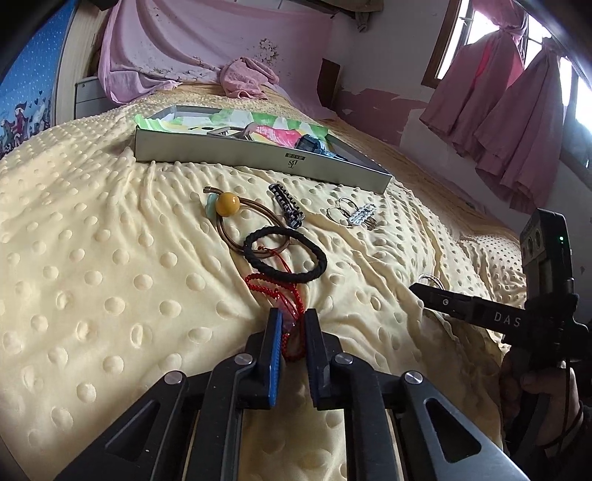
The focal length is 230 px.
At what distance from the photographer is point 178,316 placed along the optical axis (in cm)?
10.1

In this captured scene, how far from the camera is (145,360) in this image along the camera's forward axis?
80mm

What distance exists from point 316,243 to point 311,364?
11.2 centimetres

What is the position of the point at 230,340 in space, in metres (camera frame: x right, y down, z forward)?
(-0.029, 0.040, 0.101)

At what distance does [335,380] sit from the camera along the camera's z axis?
0.071 metres

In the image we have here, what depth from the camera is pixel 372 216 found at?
0.245 meters

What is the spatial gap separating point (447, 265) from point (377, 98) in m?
1.537

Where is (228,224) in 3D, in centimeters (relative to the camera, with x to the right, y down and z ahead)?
(-4.7, -2.4, 16.0)

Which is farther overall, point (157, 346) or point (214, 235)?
point (214, 235)

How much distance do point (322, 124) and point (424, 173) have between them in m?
0.682

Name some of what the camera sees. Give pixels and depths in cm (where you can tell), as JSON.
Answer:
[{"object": "pink cloth", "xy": [248, 77], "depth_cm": 95.1}, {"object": "red beaded bracelet", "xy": [273, 289]}, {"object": "orange bead", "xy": [226, 204], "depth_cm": 15.4}, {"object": "black-and-white clip", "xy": [286, 205], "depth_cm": 19.5}, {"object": "black hair tie", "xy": [285, 255]}, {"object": "grey box", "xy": [258, 153], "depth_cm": 22.4}]

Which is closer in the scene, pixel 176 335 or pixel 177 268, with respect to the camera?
pixel 176 335

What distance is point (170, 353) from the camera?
87 millimetres

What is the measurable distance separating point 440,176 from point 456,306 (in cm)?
112.8

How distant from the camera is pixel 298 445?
0.071m

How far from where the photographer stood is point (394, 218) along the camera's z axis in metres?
0.256

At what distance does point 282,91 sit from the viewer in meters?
1.153
